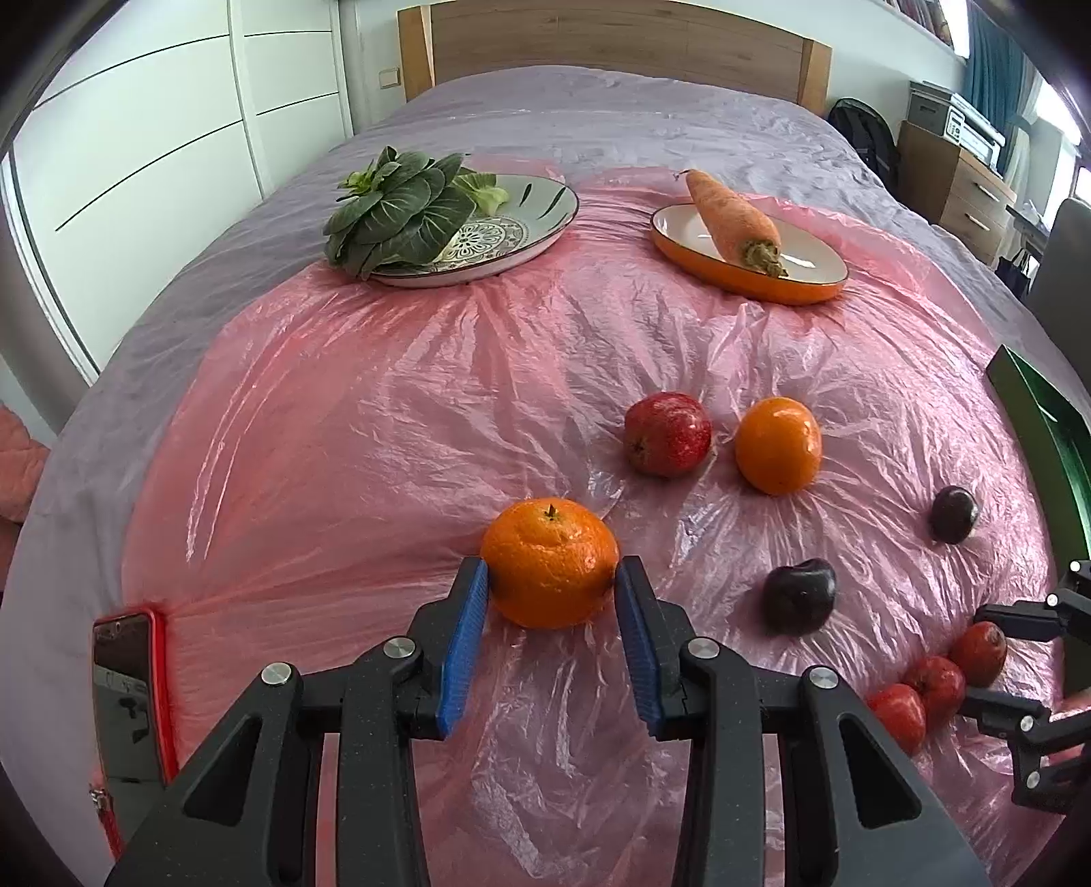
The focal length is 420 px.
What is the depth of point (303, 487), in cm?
14.9
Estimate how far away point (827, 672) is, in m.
0.064
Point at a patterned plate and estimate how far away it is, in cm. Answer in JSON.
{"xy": [517, 218], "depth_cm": 33.4}
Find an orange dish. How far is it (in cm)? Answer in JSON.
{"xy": [777, 289], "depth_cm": 23.3}
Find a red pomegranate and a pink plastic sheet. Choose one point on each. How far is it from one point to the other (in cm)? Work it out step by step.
Red pomegranate: at (667, 433), depth ≈ 15.3 cm
Pink plastic sheet: at (340, 444), depth ≈ 16.1 cm
Difference in the image plane ≈ 13.2 cm
Depth difference = 16.1 − 15.3 = 0.8 cm
Distance = √(difference in the image plane² + depth difference²) = √(13.2² + 0.8²) = 13.2 cm
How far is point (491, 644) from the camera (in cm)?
12.2
